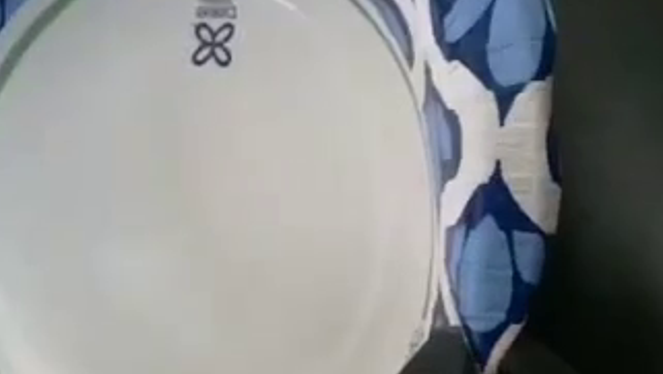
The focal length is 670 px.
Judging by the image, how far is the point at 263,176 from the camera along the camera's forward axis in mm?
150

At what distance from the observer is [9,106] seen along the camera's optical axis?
16.9 cm

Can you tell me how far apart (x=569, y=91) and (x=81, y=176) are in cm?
11.2

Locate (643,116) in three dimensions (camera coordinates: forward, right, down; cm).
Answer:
(13.5, 6.6, -1.5)

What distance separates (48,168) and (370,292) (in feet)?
0.270

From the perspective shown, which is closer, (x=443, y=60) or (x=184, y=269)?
(x=443, y=60)

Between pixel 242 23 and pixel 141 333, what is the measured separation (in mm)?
72

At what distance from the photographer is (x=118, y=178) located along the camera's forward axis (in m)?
0.160

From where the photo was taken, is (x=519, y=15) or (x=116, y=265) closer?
(x=519, y=15)

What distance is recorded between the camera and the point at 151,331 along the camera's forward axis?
152 millimetres

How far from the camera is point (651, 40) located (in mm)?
137

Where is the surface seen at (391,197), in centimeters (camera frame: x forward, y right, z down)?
(13.9, 1.3, 0.2)

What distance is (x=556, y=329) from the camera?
0.437 ft

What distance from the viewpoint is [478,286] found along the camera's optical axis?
0.093 m

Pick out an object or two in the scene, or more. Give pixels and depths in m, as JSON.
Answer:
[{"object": "bowl", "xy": [197, 234], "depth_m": 0.152}]

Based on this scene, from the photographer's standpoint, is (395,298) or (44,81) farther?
(44,81)

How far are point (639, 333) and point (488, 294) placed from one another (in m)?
0.055

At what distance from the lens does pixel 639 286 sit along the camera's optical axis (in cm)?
12.9
